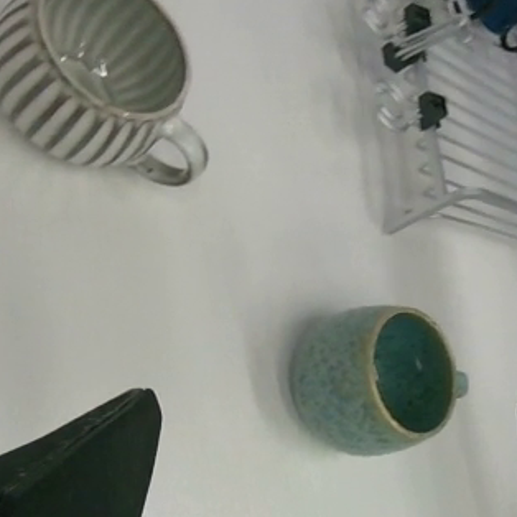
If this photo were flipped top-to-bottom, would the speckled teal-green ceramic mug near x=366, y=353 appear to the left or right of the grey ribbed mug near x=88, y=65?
Right.

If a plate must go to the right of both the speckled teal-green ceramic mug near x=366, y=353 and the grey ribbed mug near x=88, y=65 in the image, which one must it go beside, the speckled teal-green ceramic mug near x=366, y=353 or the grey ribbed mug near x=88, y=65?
The speckled teal-green ceramic mug.

